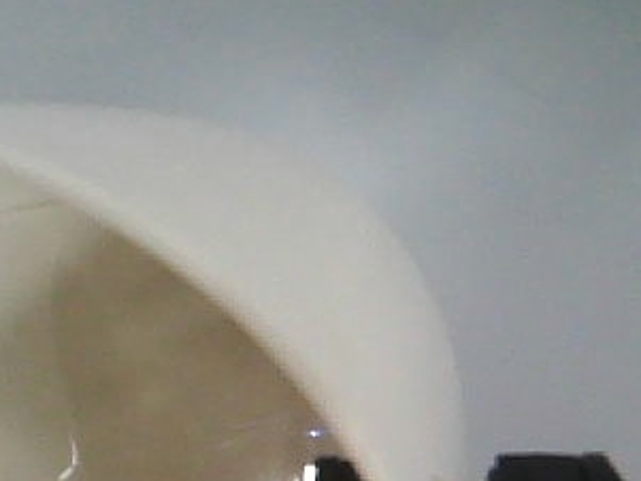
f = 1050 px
larger camera distance the grey floor at (631,90) or the white bin at (35,409)	The grey floor.
which nearer point (488,179) or point (243,305)	Point (243,305).
viewer distance to point (424,94)	143 centimetres.
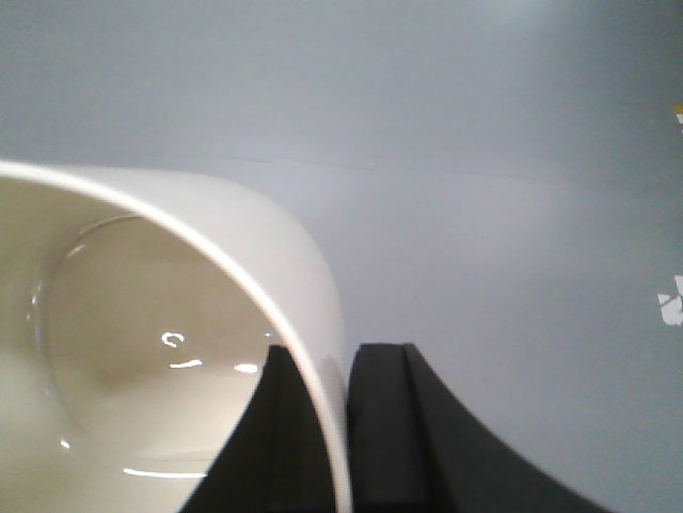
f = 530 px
larger camera distance point (379,419) or the white bin at (161,353)	The white bin at (161,353).
which nearer point (385,428) or point (86,260)	Point (385,428).
viewer distance to point (59,250)	15 centimetres.
